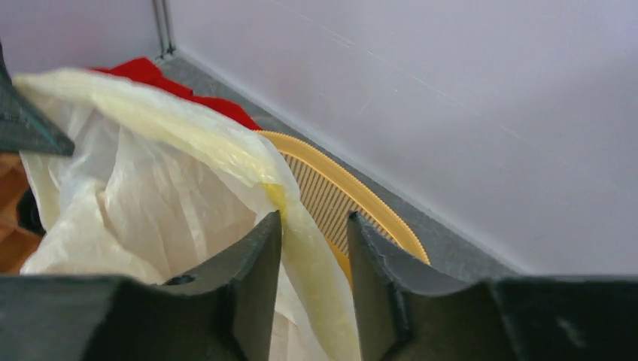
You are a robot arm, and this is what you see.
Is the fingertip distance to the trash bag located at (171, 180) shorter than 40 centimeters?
Yes
